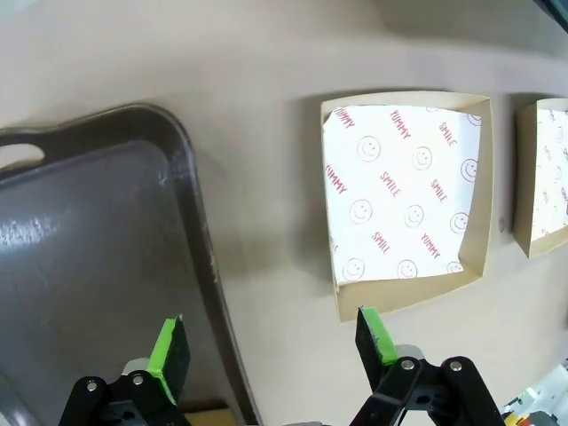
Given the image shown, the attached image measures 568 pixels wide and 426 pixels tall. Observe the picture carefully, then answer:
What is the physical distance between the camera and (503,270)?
27.5 centimetres

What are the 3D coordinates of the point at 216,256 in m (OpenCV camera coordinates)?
(-0.042, 0.025, 0.215)

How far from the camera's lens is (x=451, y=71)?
20.7 cm

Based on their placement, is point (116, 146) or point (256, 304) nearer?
point (116, 146)

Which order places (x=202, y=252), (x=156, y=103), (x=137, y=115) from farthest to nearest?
(x=202, y=252) → (x=156, y=103) → (x=137, y=115)

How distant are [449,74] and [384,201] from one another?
0.377 feet

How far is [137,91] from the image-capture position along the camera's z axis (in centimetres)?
17.6

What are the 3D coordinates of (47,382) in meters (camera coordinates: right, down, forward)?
(-0.213, 0.151, 0.215)

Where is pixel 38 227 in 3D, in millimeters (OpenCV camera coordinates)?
(-168, 6, 182)

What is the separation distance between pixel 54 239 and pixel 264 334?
0.172 m

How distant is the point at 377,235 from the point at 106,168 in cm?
19.4

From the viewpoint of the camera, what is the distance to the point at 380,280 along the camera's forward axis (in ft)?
0.790

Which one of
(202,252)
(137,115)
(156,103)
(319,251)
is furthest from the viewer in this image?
(319,251)

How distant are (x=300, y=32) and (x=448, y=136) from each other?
0.135 m

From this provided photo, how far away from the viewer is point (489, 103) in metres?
0.185

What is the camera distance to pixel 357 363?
0.267 metres

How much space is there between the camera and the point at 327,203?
20.9 cm

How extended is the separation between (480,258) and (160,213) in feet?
0.803

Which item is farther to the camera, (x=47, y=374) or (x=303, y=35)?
(x=47, y=374)

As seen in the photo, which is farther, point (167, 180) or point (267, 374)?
point (267, 374)

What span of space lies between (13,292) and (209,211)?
17.7cm

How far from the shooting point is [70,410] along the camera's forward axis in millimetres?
68

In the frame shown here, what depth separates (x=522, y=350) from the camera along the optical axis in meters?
0.334
